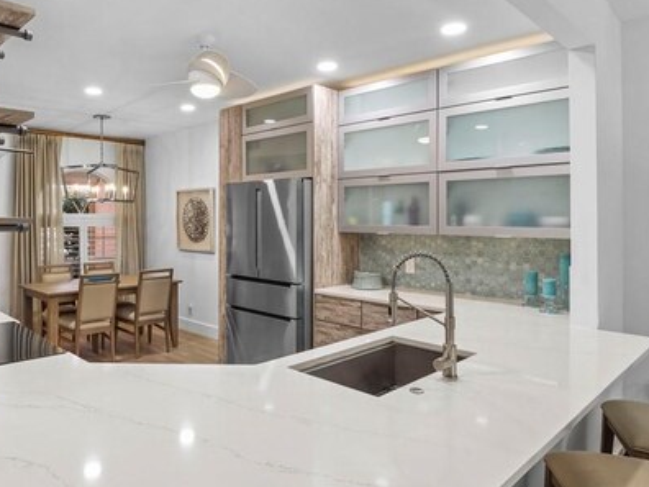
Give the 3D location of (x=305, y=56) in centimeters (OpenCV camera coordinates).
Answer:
(-13, -124, 335)

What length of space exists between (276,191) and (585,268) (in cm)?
226

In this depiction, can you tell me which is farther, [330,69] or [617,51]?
[330,69]

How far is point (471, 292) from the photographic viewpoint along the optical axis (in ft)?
12.6

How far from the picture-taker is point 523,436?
4.22 feet

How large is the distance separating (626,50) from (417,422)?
2558mm

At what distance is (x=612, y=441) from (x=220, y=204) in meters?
3.56

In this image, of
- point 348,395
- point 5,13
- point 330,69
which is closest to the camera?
point 5,13

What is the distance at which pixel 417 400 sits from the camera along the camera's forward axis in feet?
4.87

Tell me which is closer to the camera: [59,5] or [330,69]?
[59,5]

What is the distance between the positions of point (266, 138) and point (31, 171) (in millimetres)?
3143

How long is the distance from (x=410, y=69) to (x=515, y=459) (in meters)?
3.13

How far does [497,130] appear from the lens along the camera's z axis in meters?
3.37

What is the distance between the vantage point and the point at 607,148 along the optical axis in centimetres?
270

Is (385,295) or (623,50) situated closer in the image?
(623,50)

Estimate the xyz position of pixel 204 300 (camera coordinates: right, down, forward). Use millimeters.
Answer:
(-1416, 662, 5877)

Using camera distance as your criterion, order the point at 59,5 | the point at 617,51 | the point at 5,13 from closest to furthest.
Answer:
the point at 5,13 < the point at 59,5 < the point at 617,51

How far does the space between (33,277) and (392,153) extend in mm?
4366

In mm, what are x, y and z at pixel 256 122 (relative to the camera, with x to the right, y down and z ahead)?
(-616, -1081, 4477)

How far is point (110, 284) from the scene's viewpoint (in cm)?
457

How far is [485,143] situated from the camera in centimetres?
341

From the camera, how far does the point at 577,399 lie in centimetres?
156

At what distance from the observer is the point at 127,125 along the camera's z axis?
5630mm
